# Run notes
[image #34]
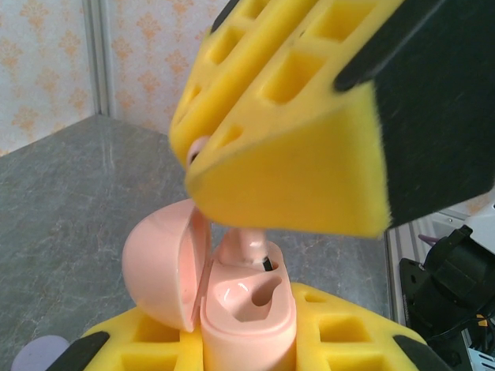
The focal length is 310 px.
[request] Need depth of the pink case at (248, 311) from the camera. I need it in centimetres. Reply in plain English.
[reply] The camera is separated from the pink case at (248, 311) by 7.0 cm.
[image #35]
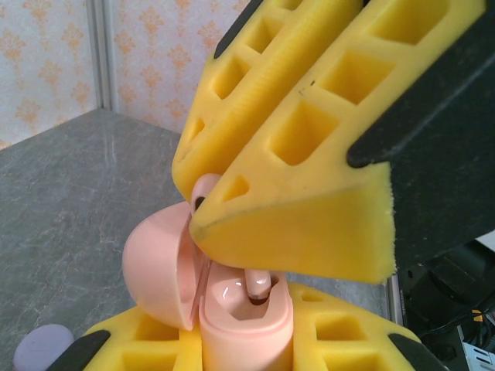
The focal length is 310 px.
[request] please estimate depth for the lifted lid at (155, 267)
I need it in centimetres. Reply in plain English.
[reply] The depth of the lifted lid at (155, 267) is 5.7 cm.
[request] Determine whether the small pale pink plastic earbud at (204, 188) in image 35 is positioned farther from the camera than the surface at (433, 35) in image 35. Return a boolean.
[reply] True
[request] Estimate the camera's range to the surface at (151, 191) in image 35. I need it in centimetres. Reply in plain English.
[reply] In camera coordinates, the surface at (151, 191) in image 35 has a depth of 53.4 cm.
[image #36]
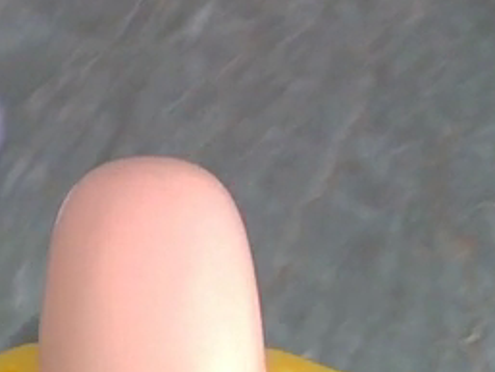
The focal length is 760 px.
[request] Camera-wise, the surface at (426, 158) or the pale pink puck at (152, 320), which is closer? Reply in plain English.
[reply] In the depth comparison of the surface at (426, 158) and the pale pink puck at (152, 320), the closer one is the pale pink puck at (152, 320).
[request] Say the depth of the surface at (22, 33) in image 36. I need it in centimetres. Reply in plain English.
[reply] The depth at the surface at (22, 33) in image 36 is 32.5 cm.
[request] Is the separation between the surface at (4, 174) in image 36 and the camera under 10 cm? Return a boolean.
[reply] False
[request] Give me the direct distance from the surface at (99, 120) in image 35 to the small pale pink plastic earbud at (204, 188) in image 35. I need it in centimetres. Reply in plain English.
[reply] The straight-line distance between the surface at (99, 120) in image 35 and the small pale pink plastic earbud at (204, 188) in image 35 is 73.9 cm.
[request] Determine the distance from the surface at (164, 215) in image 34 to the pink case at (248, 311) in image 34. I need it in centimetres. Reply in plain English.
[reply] The segment joining the surface at (164, 215) in image 34 and the pink case at (248, 311) in image 34 has a length of 2.9 cm.
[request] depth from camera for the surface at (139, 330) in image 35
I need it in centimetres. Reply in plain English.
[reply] From where the picture was taken, the surface at (139, 330) in image 35 is about 6.4 cm away.
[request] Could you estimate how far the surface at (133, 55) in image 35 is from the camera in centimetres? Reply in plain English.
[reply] The camera sees the surface at (133, 55) in image 35 at a depth of 71.8 cm.
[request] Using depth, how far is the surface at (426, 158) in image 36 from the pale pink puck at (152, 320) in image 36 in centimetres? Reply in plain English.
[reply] The Euclidean distance from the surface at (426, 158) in image 36 to the pale pink puck at (152, 320) in image 36 measures 34.0 cm.
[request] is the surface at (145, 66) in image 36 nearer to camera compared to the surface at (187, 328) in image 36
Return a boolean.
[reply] False
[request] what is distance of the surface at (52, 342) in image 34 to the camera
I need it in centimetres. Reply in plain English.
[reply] The camera's distance to the surface at (52, 342) in image 34 comes out to 30.6 cm.
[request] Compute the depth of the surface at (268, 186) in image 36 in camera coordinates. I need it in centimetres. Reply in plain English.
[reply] Along the camera's viewing axis, the surface at (268, 186) in image 36 is 34.3 cm out.
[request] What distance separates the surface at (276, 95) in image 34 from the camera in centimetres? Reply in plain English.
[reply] The estimated depth of the surface at (276, 95) in image 34 from the camera is 5.8 cm.
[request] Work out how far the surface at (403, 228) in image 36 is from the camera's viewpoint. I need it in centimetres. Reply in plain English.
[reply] The surface at (403, 228) in image 36 is at a depth of 36.4 cm.
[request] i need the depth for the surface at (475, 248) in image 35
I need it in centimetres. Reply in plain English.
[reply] Seen from the camera, the surface at (475, 248) in image 35 lies at a depth of 33.5 cm.
